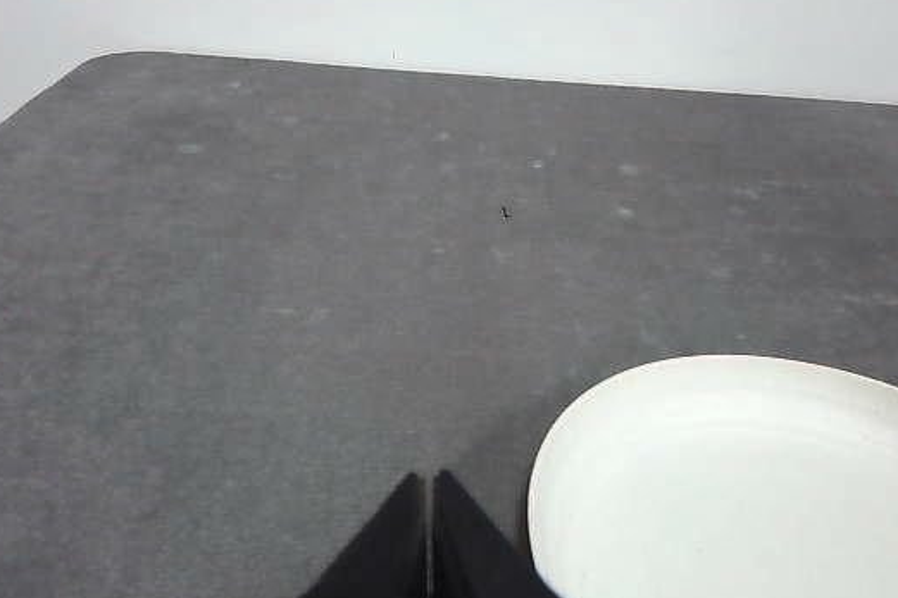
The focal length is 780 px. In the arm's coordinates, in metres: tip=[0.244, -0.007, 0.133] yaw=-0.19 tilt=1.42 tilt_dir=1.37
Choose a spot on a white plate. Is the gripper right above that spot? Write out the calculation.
White plate: pixel (760, 529)
Spot straight below the gripper: below the image
Gap right in the image ≈ 0.121 m
Gap up in the image ≈ 0.111 m
Image right, in the arm's axes = (cos(yaw), sin(yaw)) = (cos(-0.19), sin(-0.19)) = (0.982, -0.189)
Image up, in the arm's axes = (-sin(yaw), cos(yaw)) = (0.189, 0.982)
Move = gap right × image right + gap up × image up = 0.121 × (0.982, -0.189) + 0.111 × (0.189, 0.982) = (0.140, 0.086) m
New position = tip + move = (0.244, -0.007) + (0.140, 0.086) = (0.384, 0.079) m
Length of the move = √(0.140² + 0.086²) = 0.164 m
Lined up (within 0.02 m)? 0.164 ≥ 0.02, so no
